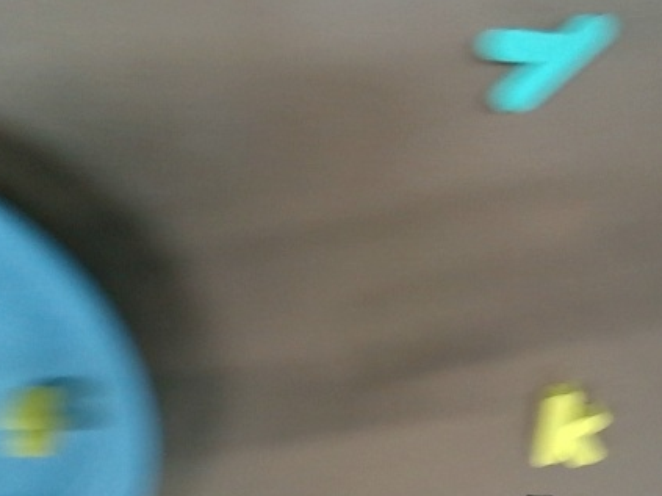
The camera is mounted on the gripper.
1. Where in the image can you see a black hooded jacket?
Not in frame
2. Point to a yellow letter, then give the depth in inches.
(33, 420), 9 inches
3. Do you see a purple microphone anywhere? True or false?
False
